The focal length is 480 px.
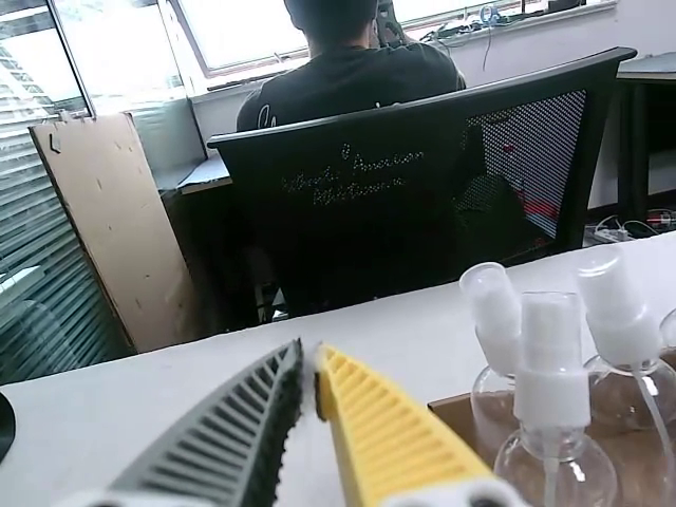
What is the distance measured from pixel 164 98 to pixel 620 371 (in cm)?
174.4

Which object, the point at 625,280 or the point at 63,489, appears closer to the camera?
the point at 625,280

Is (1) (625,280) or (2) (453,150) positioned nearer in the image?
(1) (625,280)

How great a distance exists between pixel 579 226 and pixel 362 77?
413 millimetres

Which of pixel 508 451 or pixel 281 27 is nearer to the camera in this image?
pixel 508 451

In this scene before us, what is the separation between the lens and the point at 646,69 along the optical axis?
5.619 ft

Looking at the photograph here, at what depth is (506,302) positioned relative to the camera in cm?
17.2

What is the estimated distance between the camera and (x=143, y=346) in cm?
108.2

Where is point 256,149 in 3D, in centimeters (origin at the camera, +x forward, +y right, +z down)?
(54.3, -9.4, -11.8)

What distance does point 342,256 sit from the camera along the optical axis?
66.0 centimetres

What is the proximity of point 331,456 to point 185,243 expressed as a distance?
1.247 m

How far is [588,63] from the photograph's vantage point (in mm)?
501

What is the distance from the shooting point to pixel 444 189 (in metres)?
0.589

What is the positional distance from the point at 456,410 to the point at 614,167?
225.1 centimetres

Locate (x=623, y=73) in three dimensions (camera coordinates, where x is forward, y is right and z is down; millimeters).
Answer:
(1798, 1073, -676)

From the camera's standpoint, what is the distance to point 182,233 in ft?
4.763

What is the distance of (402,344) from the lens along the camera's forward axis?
415 mm

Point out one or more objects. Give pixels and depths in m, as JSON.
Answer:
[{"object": "capped bottles", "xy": [555, 424], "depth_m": 0.160}, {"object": "black chair", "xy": [423, 202], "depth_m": 0.599}]
